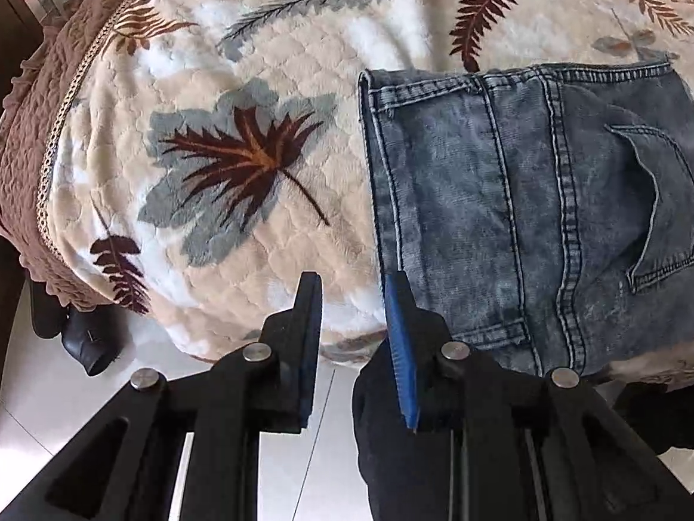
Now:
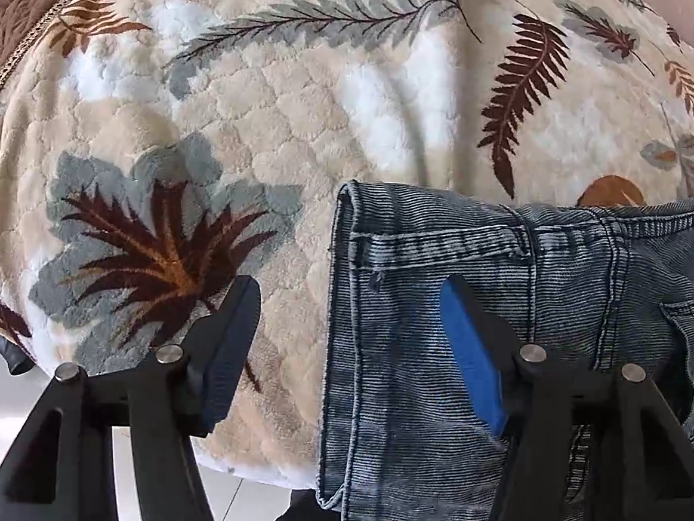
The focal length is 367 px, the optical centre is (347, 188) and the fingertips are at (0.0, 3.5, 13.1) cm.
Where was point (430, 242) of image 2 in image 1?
[415, 87]
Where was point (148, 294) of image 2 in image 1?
[241, 179]
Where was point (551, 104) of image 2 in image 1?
[506, 21]
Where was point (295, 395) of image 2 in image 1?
[354, 224]
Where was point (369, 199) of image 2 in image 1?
[376, 76]
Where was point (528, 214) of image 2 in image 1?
[480, 73]
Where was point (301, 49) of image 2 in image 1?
[313, 16]
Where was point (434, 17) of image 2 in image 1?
out of view
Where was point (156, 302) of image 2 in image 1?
[247, 182]
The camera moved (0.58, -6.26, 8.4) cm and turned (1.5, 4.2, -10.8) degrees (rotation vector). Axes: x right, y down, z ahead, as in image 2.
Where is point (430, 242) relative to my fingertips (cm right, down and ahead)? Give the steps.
Same point in image 1: (415, 87)
Lens distortion: small
Without the rotation = (415, 87) rotated by (-1.5, -4.2, 10.8) degrees = (404, 110)
Shift in y = 110 - 242 = -132 px
Pixels from centre = 110 - 188 = -78 px
Depth = (focal length * move down - pixels from centre * move ahead) / shift = (367 * (-6.26) - (-78) * 8.4) / (-132) = (-2297.42 - (-655.2)) / (-132) = -1642.22 / (-132) = 12.4 cm
Right of the camera = (x - centre x) * depth / focal length = (430 - 347) * 12.4 / 367 = 2.8 cm
Down from the camera = (y - centre y) * depth / focal length = (242 - 188) * 12.4 / 367 = 1.8 cm
From the fingertips = (right, down, depth) - fingertips = (2.8, 1.8, 12.4) - (0.0, 3.5, 13.1) = (2.8, -1.7, -0.7) cm
Between the fingers? maybe
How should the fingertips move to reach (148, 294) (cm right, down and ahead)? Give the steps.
Same point in image 1: (241, 179)
Lens distortion: too large to triangulate
Depth: about 14.6 cm
Right of the camera: about -9.1 cm
Down from the camera: about 4.9 cm
From the fingertips = (right, down, depth) - fingertips = (-9.1, 4.9, 14.6) - (0.0, 3.5, 13.1) = (-9.1, 1.4, 1.5) cm
Between the fingers? no
